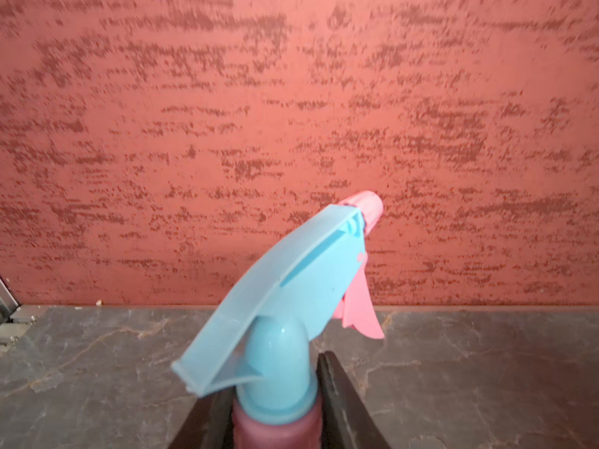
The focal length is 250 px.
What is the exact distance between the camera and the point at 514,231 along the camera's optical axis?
1.032 feet

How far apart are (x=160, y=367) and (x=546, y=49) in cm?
43.8

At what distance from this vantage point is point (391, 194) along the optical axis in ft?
0.921

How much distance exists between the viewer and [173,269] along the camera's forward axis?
31.4 centimetres

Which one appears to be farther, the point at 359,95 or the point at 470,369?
the point at 470,369

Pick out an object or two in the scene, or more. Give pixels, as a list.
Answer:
- upright bottle [283,296]

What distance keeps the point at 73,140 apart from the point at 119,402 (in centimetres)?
23.8

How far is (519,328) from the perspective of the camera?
31.6 cm

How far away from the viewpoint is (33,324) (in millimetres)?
276

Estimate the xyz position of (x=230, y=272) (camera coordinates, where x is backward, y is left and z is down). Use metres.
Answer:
(-0.321, 0.090, 0.059)

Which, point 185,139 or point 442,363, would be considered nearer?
point 185,139

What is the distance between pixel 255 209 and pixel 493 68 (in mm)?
243

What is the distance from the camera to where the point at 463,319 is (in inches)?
12.68

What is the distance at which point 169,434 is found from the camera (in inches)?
8.00

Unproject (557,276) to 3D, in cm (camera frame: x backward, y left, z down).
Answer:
(-35.4, -32.7, 6.2)

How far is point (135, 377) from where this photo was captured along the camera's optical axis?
0.237 m

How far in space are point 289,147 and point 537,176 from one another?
0.256 metres

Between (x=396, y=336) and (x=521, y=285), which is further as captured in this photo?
(x=521, y=285)
